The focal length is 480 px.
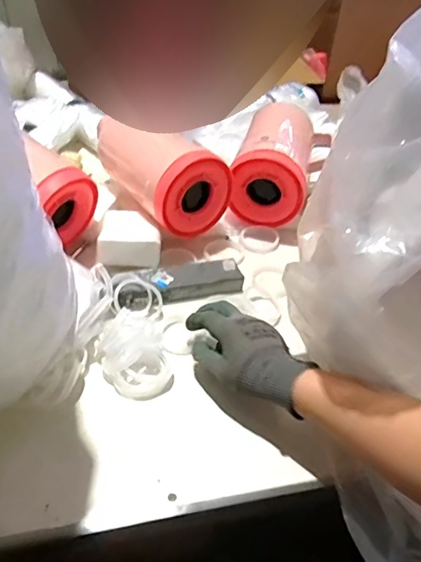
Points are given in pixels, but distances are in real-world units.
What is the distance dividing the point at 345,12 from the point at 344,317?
968 mm

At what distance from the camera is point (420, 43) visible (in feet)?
1.412

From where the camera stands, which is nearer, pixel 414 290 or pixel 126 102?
pixel 414 290

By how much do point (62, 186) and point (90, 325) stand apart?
21.2 cm

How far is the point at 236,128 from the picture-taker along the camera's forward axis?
1.053 metres

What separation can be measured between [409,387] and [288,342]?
24.6 cm

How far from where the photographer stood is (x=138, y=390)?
57.5 cm

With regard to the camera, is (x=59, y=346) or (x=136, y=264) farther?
(x=136, y=264)

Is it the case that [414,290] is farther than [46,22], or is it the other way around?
[46,22]

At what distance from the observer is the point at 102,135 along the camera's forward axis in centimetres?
86.0

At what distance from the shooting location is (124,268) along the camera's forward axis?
2.341ft

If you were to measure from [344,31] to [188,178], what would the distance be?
736 mm

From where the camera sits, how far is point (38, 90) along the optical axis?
110.1cm

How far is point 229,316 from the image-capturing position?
579mm

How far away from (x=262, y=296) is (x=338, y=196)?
1.110 feet

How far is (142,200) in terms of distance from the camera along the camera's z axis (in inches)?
30.47

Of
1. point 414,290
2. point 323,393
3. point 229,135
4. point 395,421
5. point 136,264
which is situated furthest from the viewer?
point 229,135

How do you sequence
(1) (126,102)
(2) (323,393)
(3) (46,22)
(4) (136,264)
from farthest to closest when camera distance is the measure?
(1) (126,102) → (3) (46,22) → (4) (136,264) → (2) (323,393)

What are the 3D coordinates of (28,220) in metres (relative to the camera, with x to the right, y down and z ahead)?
(-0.162, -0.053, 0.437)

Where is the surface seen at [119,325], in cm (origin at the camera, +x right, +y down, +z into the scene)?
(-11.4, 5.6, 60.3)

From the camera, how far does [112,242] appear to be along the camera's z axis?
2.249ft

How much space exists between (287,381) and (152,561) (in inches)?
20.61

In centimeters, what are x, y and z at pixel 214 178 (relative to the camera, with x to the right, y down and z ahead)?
(0.7, -15.6, 75.0)
